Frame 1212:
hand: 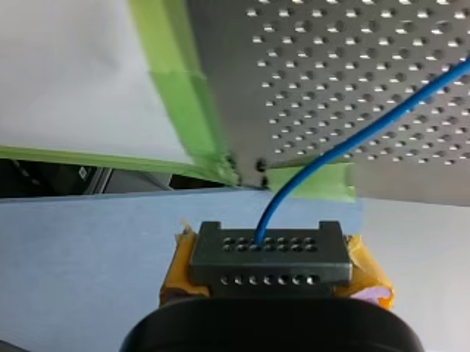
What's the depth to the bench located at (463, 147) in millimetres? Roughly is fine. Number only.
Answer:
334
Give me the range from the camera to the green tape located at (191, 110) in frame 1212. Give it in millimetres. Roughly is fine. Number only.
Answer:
372
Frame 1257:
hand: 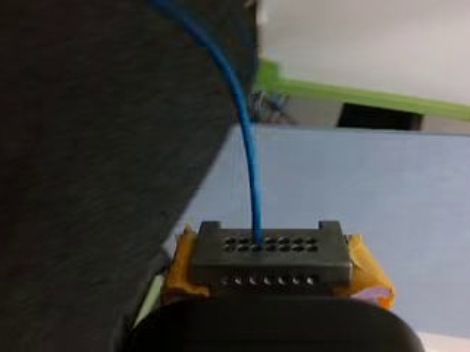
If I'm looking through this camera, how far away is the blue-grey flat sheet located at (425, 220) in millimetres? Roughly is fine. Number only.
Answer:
592
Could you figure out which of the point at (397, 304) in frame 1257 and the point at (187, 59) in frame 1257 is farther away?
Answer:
point at (397, 304) in frame 1257
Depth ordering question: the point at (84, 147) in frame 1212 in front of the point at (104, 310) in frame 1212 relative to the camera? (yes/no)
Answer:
yes
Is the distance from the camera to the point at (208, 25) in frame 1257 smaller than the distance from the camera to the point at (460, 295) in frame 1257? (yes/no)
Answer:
yes
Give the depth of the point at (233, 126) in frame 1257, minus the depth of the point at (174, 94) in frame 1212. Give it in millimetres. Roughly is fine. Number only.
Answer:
146
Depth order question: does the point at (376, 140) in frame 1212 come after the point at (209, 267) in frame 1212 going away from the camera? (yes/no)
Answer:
yes
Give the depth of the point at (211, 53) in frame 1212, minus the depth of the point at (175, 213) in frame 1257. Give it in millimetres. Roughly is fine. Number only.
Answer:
-138
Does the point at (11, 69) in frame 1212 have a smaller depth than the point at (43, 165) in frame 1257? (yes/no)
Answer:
no
